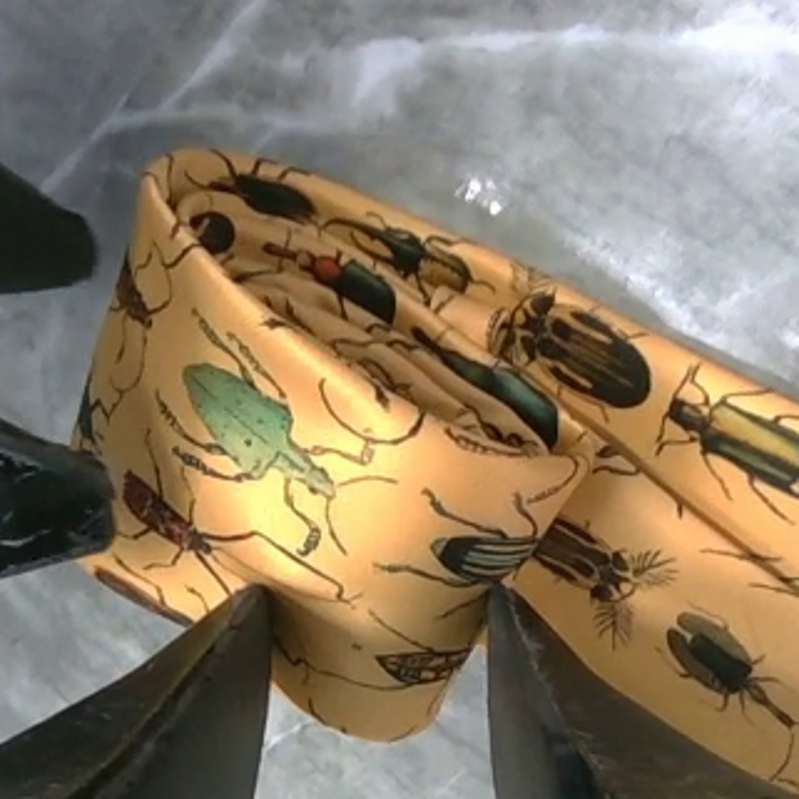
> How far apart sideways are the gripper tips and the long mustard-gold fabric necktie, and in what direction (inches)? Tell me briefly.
Estimate: 0.1 inches left.
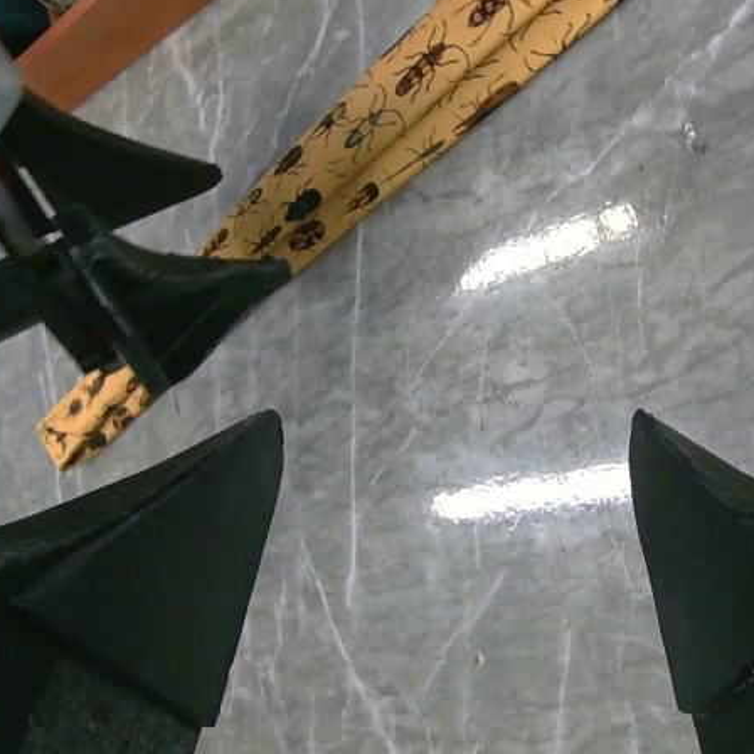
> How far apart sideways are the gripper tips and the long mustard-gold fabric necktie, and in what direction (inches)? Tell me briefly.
Estimate: 0.9 inches right.
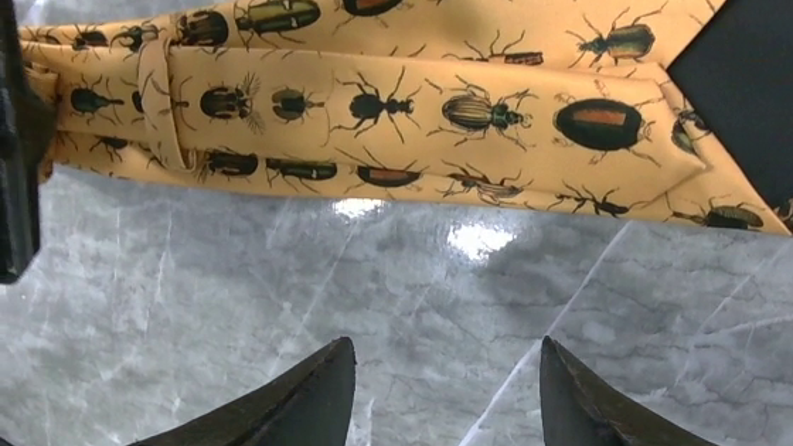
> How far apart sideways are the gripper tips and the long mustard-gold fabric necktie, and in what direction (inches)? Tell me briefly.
Estimate: 1.1 inches left.
